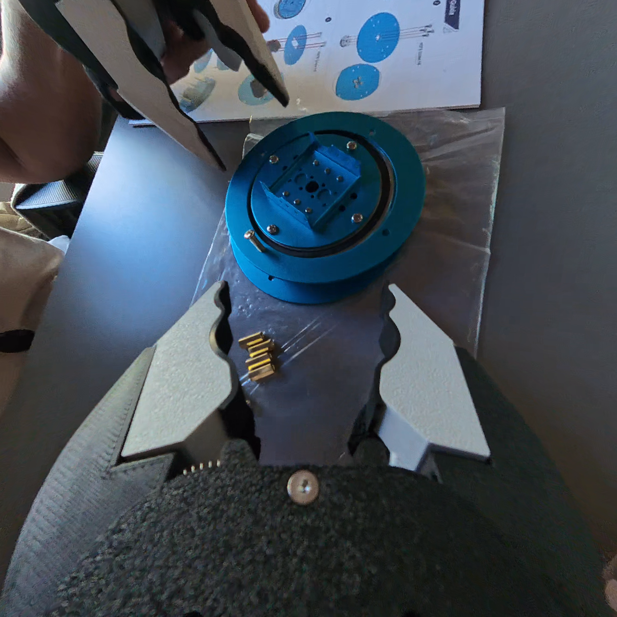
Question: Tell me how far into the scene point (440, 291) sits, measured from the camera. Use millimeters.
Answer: 148 millimeters.

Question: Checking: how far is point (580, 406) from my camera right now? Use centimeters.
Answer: 12.3 centimeters.

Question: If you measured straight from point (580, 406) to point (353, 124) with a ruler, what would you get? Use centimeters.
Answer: 19.5 centimeters.

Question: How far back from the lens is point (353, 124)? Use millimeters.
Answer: 162 millimeters.

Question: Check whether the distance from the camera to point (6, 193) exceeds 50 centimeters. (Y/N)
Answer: Y.

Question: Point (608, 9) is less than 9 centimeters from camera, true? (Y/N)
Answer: N.

